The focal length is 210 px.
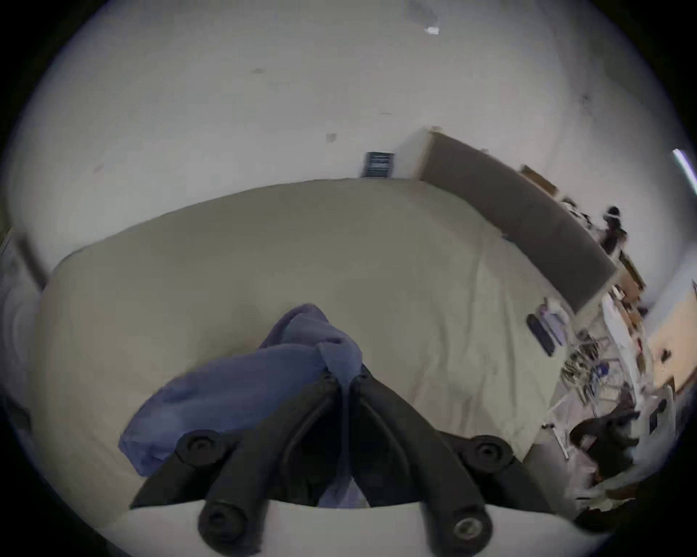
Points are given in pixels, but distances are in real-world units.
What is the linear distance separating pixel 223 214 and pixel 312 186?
379mm

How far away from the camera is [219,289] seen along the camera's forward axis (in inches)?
14.76

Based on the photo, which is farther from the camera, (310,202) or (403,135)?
(403,135)

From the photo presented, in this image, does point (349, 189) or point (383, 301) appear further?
point (349, 189)

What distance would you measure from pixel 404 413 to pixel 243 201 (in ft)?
2.531

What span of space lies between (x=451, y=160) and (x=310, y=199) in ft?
2.506

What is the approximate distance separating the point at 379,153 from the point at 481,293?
0.852 meters

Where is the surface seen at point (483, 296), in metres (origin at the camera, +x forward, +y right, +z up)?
(0.494, 0.374, -0.048)

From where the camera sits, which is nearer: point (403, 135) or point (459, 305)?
point (459, 305)

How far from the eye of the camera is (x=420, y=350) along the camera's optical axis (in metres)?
0.364

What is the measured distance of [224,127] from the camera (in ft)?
1.664

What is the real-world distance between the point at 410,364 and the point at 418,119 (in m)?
1.185

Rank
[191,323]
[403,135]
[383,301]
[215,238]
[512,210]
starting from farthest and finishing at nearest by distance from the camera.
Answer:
1. [403,135]
2. [512,210]
3. [215,238]
4. [383,301]
5. [191,323]

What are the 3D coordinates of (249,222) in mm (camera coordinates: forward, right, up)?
(550, -293, 168)

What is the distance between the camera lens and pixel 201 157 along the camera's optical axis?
0.535m

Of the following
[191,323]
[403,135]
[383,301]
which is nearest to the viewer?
[191,323]

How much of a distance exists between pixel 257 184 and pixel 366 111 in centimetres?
58.3

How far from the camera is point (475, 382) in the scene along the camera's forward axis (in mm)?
331

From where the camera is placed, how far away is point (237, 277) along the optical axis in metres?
0.406

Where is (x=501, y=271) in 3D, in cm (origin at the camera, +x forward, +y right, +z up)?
(58.1, 52.0, 2.6)

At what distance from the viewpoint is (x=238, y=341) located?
312mm

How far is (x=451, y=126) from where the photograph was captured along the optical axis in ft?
3.233

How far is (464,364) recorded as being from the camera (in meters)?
0.355
